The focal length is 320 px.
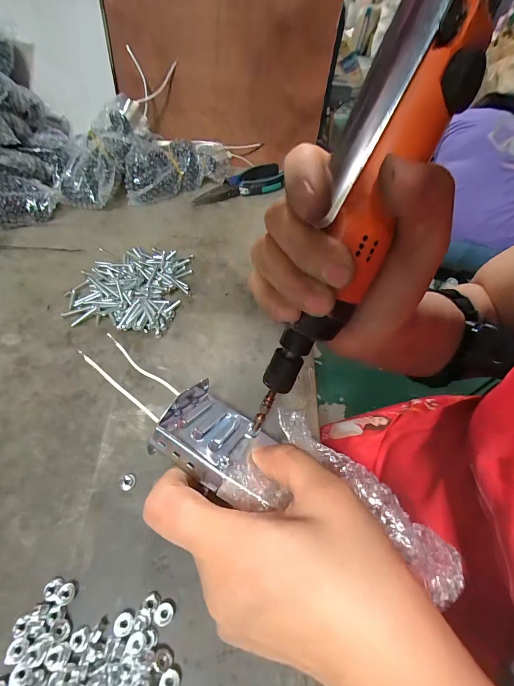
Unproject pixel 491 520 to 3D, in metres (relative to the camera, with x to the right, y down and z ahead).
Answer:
(0.149, 0.113, 0.200)

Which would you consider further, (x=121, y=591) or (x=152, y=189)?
(x=152, y=189)

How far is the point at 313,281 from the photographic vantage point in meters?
0.14

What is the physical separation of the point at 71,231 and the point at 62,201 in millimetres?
61

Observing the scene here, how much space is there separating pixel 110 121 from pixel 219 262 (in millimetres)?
226

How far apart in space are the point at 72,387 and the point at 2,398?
4.7 cm

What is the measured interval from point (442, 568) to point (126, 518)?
181 mm

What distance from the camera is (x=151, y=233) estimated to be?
14.45 inches

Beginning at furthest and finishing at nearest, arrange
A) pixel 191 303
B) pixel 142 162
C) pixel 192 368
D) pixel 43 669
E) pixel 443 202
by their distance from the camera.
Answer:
1. pixel 142 162
2. pixel 191 303
3. pixel 192 368
4. pixel 43 669
5. pixel 443 202

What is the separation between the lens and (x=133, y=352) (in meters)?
0.26

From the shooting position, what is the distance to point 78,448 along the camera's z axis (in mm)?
213

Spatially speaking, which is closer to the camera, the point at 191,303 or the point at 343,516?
the point at 343,516

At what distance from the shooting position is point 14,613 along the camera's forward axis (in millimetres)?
157

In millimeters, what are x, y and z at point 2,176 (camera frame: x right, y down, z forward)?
(-276, -181, 343)

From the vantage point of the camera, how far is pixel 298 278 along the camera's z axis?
13.9cm

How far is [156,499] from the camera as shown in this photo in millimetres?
140

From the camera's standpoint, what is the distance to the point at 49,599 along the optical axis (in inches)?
6.30

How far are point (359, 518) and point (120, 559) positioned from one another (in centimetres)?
13.3

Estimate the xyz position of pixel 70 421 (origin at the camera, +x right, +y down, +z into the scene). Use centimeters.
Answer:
(-13.2, 5.6, 22.4)

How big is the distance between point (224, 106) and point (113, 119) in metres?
0.16

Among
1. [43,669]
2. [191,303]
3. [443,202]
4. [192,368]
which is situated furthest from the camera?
[191,303]

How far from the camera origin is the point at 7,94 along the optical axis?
0.34 metres

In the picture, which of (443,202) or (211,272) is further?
(211,272)
